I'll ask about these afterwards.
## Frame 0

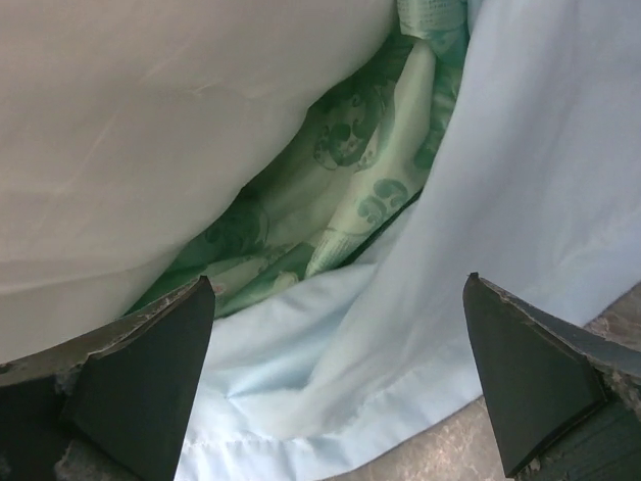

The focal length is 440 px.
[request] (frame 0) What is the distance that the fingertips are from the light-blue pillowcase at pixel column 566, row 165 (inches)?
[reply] 6.6
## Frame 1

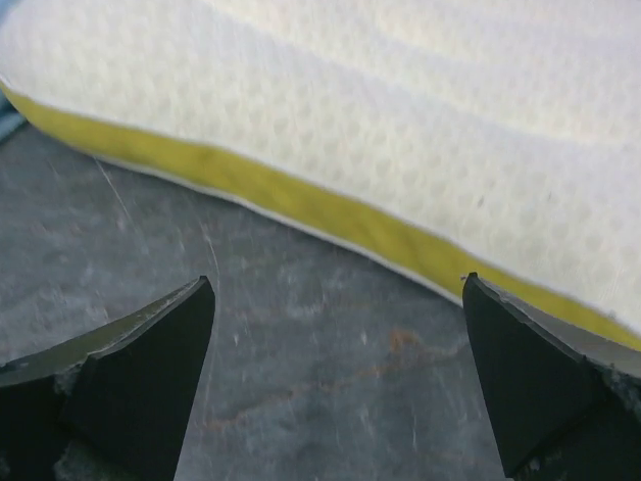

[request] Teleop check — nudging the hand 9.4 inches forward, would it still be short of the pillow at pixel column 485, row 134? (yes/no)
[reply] no
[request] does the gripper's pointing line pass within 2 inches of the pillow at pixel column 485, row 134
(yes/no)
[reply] no
